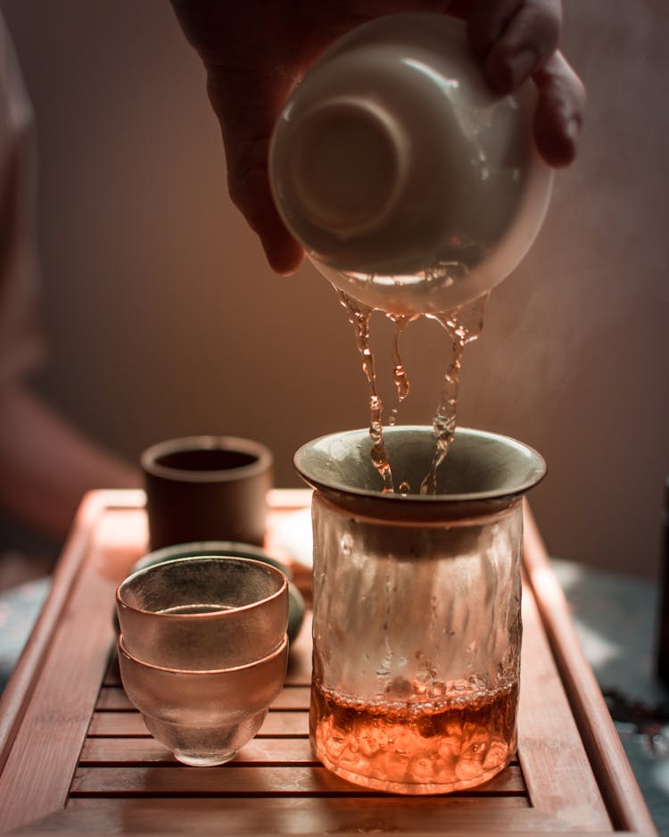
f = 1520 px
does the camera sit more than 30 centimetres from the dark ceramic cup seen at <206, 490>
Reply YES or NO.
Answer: YES.
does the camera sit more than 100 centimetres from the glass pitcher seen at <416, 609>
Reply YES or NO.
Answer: NO.
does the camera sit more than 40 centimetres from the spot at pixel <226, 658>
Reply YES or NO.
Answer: YES.
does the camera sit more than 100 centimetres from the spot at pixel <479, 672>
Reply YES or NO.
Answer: NO.
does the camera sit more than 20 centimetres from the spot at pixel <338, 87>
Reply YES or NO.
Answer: YES.
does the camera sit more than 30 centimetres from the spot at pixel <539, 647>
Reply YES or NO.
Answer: YES.
